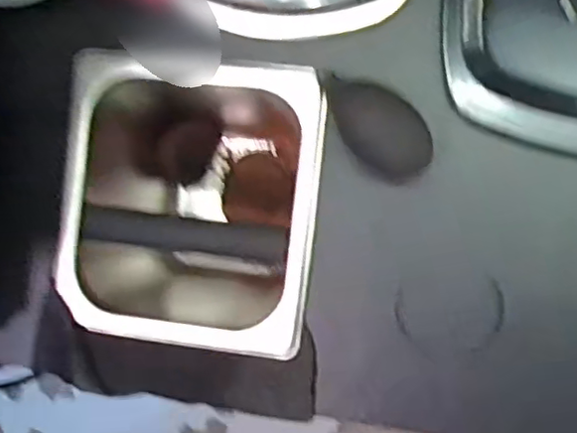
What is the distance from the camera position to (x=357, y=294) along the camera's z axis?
38.8 centimetres

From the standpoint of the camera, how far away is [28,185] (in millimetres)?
426

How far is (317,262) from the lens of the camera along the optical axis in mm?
386

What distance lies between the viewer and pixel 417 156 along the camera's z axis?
351mm

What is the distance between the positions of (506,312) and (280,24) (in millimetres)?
217

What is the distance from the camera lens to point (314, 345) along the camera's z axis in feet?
1.276

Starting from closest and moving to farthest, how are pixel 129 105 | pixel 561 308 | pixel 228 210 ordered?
pixel 561 308 < pixel 129 105 < pixel 228 210

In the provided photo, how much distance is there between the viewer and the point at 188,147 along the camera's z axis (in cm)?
52.2

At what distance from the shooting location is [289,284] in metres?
0.385

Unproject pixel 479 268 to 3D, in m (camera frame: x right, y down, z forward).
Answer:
(0.112, 0.031, 0.372)

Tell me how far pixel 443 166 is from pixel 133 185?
0.270 metres

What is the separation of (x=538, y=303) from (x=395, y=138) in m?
0.130

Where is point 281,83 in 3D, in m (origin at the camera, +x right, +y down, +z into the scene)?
(-0.004, -0.079, 0.375)

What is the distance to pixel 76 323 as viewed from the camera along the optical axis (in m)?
0.405

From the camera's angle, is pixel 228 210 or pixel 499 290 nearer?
pixel 499 290

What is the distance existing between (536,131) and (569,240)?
0.219 ft

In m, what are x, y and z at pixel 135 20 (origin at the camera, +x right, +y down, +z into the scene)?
(-0.092, -0.118, 0.379)

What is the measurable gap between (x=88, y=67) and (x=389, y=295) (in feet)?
0.775

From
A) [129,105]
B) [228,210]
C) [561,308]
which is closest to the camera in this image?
[561,308]

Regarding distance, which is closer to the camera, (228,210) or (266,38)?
(266,38)

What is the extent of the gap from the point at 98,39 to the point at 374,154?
0.624 feet

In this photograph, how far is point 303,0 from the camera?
15.12 inches

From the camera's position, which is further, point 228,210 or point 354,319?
point 228,210
